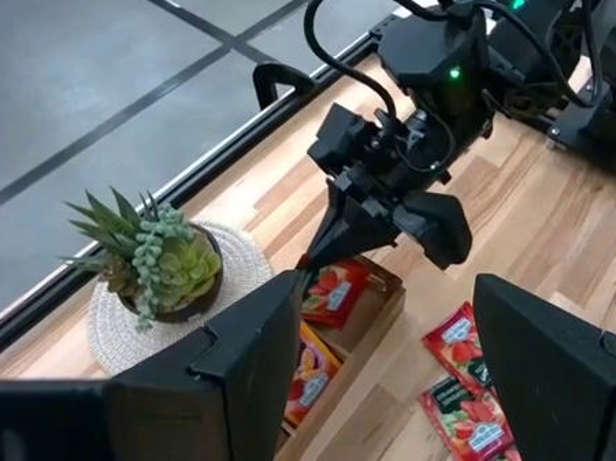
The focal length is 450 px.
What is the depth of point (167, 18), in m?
2.281
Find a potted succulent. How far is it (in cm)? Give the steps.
Location: (156, 264)
Endpoints: (87, 199), (206, 310)
Span in the image = √((206 − 87)² + (310 − 199)²) = 163 px
True span ≈ 14.6 cm
Distance = focal length × true span ÷ span in the image = 450 × 14.6 ÷ 163 = 40.3 cm
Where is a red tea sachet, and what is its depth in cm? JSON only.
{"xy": [452, 342], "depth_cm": 43.6}
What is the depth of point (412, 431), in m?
0.398
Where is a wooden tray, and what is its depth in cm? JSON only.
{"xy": [355, 339], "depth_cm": 40.9}
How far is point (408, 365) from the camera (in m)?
0.431
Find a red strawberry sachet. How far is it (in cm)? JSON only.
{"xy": [467, 417], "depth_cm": 39.7}
